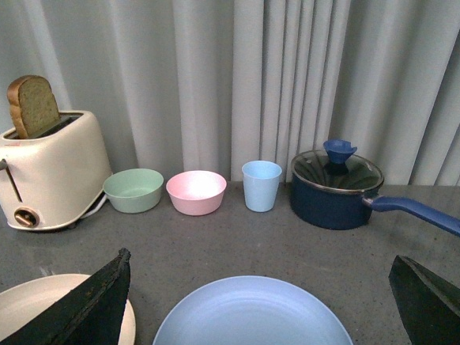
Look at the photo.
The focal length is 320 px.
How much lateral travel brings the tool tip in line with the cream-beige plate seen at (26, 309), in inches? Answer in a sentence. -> Lining my fingers up with the cream-beige plate seen at (26, 309) takes a sideways move of 10.5in left.
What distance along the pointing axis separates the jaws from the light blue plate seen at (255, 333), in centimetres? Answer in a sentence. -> Only counting the approach direction, the light blue plate seen at (255, 333) is forward of the fingertip plane by 16.8cm.
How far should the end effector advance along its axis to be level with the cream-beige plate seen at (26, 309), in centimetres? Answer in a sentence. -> Looking down the gripper's axis, the fingertips are behind the cream-beige plate seen at (26, 309) by 19.0cm.
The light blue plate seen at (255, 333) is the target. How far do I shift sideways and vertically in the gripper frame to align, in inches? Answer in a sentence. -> The alignment correction needed for the light blue plate seen at (255, 333) in the tool frame is 0.8in right and 10.5in down.
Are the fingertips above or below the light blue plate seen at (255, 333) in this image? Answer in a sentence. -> In the image, the fingertips are above the light blue plate seen at (255, 333).
